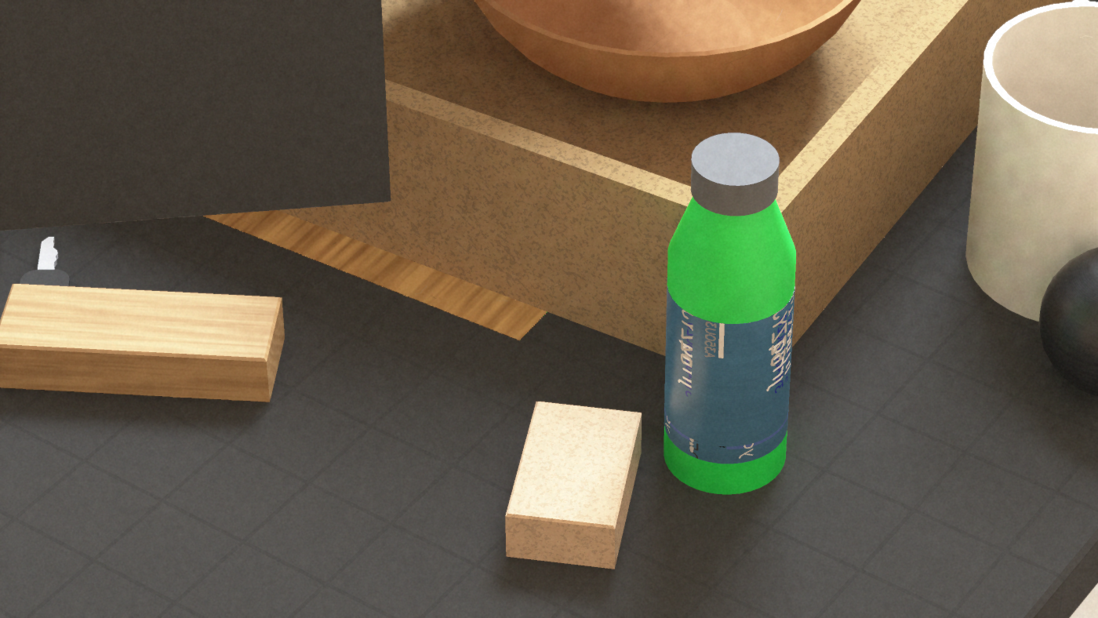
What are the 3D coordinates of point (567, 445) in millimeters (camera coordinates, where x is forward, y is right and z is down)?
(1186, 7, 49)

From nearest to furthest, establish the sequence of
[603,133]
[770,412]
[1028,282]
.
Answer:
[770,412] → [1028,282] → [603,133]

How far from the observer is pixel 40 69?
1.062m

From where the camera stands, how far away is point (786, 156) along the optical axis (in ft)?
4.421

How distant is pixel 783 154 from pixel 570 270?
13.6 cm

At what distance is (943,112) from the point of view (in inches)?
52.14

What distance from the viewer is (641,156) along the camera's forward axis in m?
1.348

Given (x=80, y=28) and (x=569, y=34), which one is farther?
(x=569, y=34)

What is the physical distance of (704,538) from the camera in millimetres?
1179

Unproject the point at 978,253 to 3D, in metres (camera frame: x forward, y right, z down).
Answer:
(1.281, 0.166, -0.021)

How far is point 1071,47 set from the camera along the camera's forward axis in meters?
1.284

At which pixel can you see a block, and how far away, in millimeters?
(140, 342), 1231 millimeters

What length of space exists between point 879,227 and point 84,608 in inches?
13.99

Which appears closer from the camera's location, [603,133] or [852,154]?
[852,154]

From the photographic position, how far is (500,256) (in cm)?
127.3

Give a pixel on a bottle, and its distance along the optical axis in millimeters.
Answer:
(729,321), 1145 millimeters

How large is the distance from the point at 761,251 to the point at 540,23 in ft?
0.987

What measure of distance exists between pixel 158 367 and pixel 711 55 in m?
0.255

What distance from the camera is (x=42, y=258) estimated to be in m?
1.300
